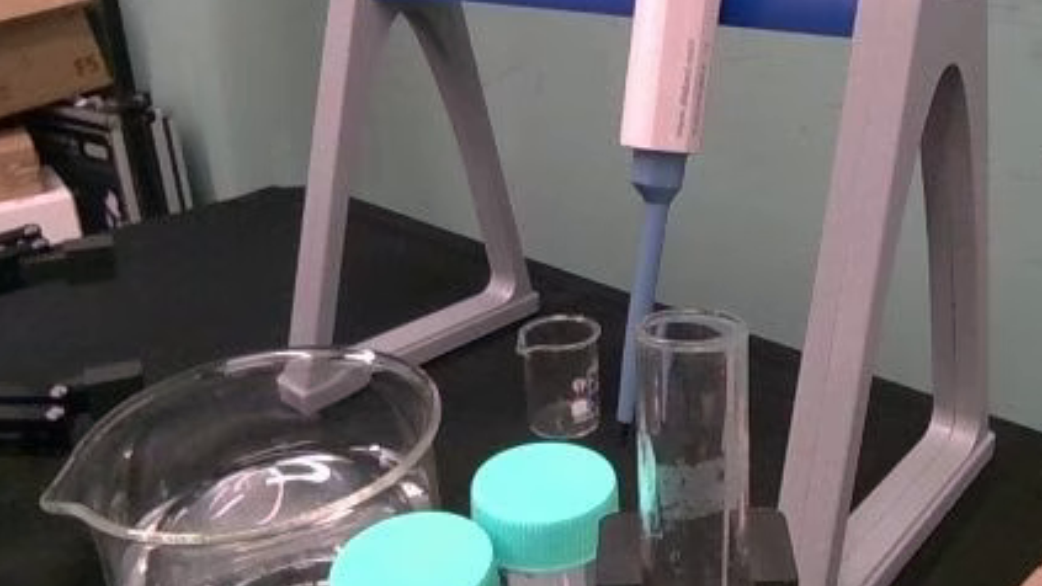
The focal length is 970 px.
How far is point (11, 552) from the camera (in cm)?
38.9
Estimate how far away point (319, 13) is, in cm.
129.8
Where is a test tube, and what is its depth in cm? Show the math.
Position in the image: (688, 350)
Edges: (644, 526), (745, 524)
Apparent size = sqrt((745 - 644)^2 + (526 - 524)^2) = 101 px
Actual size ≈ 1.6 cm
Depth = focal length * actual size / apparent size = 970 * 1.6 / 101 = 15.4 cm
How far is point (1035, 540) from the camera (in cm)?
38.4
